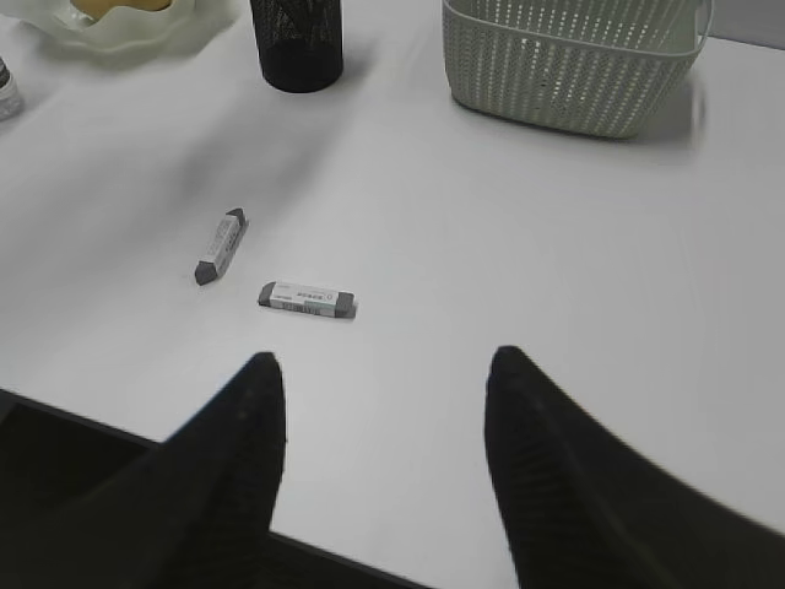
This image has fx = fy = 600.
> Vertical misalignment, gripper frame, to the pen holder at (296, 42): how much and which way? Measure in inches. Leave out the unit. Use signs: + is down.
-1.6
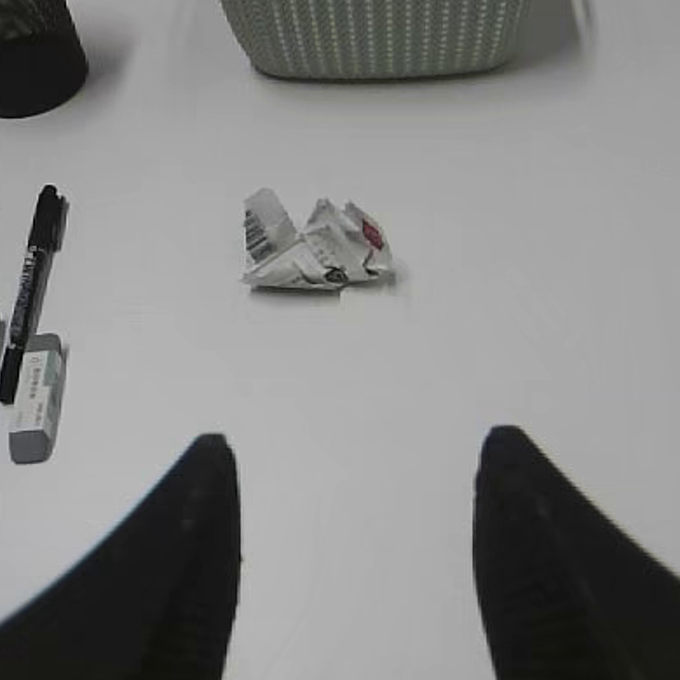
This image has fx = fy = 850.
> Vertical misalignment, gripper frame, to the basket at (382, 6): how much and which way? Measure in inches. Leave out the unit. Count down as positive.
-1.4
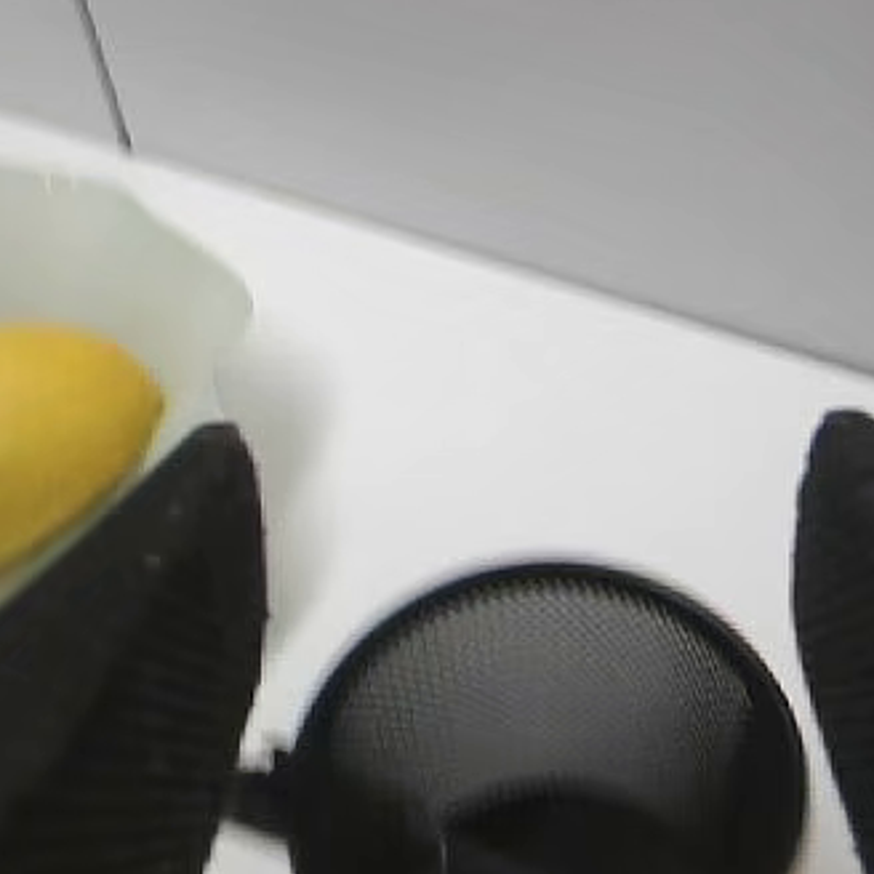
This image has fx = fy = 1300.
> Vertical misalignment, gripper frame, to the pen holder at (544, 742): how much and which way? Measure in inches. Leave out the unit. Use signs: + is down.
3.8
